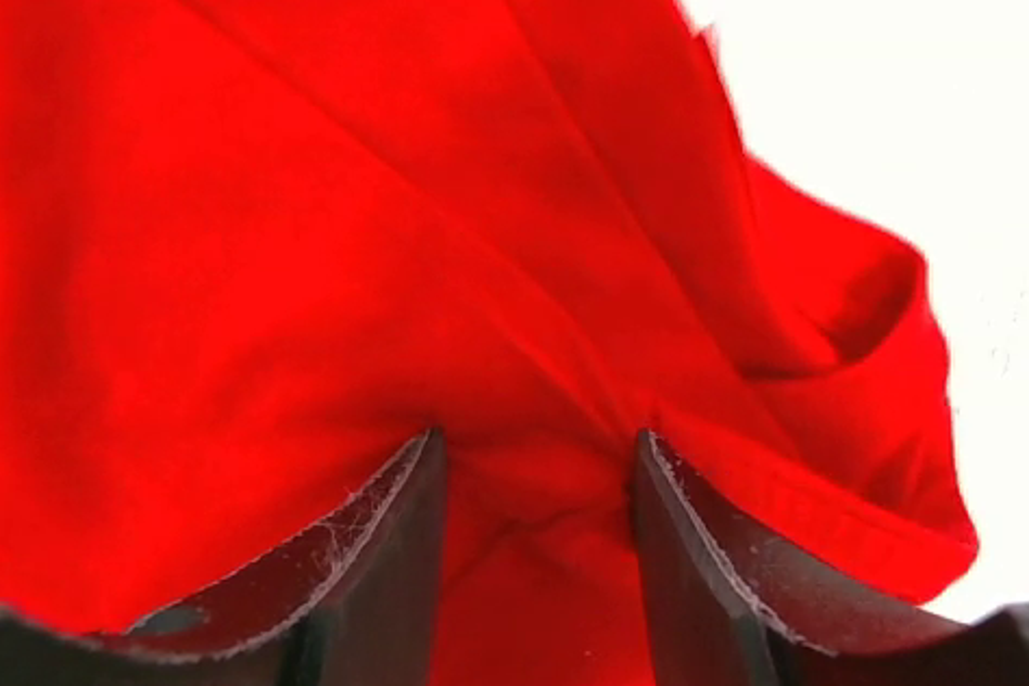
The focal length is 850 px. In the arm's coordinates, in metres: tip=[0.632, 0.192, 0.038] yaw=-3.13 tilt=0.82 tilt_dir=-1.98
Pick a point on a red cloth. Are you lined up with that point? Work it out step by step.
Red cloth: at (298, 142)
Spot straight below the gripper: (526, 450)
Gap right in the picture ≈ -0.036 m
Gap up in the picture ≈ 0.054 m
Picture right, in the arm's axes = (cos(yaw), sin(yaw)) = (cos(-3.13), sin(-3.13)) = (-1.000, -0.012)
Picture up, in the arm's axes = (-sin(yaw), cos(yaw)) = (0.012, -1.000)
Move = gap right × picture right + gap up × picture up = -0.036 × (-1.000, -0.012) + 0.054 × (0.012, -1.000) = (0.037, -0.054) m
Goal = tip + move = (0.632, 0.192) + (0.037, -0.054) = (0.669, 0.138) m
Length of the move = √(0.037² + (-0.054)²) = 0.065 m
Lined up (within 0.02 m)? 0.065 ≥ 0.02, so no
